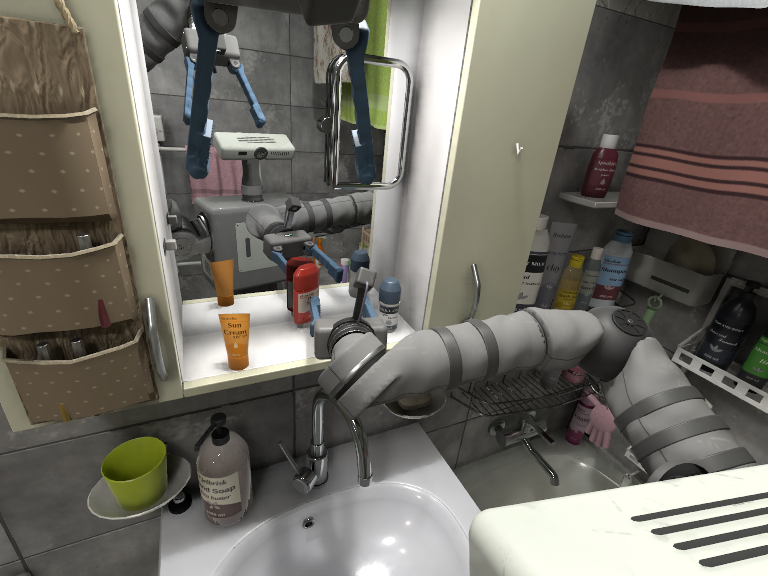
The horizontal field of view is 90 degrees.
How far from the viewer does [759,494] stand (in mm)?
154

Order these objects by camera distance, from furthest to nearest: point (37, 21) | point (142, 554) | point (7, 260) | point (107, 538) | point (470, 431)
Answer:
point (470, 431) → point (142, 554) → point (107, 538) → point (7, 260) → point (37, 21)

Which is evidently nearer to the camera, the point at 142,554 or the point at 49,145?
the point at 49,145

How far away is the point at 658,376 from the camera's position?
430mm

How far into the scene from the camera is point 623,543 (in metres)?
0.13

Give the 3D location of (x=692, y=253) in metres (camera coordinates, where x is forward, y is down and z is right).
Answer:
(0.938, -0.084, 0.752)

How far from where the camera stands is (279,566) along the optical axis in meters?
0.76

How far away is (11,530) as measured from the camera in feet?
2.20

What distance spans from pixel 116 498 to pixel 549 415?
4.014 feet

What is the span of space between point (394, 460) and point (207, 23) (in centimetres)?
88.5

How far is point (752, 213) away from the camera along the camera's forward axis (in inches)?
23.65

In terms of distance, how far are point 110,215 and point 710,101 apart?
0.88 metres

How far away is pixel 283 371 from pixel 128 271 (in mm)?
254

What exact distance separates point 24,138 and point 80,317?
0.18 metres

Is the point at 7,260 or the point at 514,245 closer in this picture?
the point at 7,260

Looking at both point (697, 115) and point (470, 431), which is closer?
point (697, 115)

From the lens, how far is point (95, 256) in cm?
39.8

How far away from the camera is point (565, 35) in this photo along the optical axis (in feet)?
1.82

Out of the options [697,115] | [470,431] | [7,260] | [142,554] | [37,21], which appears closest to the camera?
[37,21]

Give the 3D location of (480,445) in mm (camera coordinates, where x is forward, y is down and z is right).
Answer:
(1212, 496, 304)

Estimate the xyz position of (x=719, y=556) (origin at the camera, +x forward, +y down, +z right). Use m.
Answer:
(0.118, 0.082, 0.103)

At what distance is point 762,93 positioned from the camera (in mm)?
582

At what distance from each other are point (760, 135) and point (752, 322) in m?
0.48
